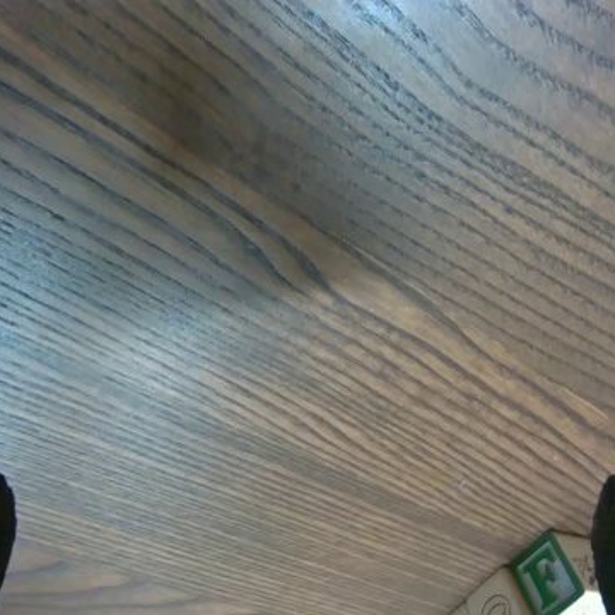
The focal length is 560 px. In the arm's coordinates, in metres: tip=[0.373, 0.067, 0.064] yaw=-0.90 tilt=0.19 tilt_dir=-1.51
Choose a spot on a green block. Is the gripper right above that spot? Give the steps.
Green block: pixel (545, 578)
Going straight down, the gripper lands at: (253, 292)
Gap right in the picture ≈ 0.122 m
Gap up in the picture ≈ -0.148 m
Picture right, in the arm's axes = (cos(yaw), sin(yaw)) = (cos(-0.90), sin(-0.90)) = (0.622, -0.783)
Picture up, in the arm's axes = (-sin(yaw), cos(yaw)) = (0.783, 0.622)
Move = gap right × picture right + gap up × picture up = 0.122 × (0.622, -0.783) + (-0.148) × (0.783, 0.622) = (-0.040, -0.188) m
Target = tip + move = (0.373, 0.067) + (-0.040, -0.188) = (0.333, -0.121) m
Length of the move = √((-0.040)² + (-0.188)²) = 0.192 m
Lined up (within 0.02 m)? 0.192 ≥ 0.02, so no
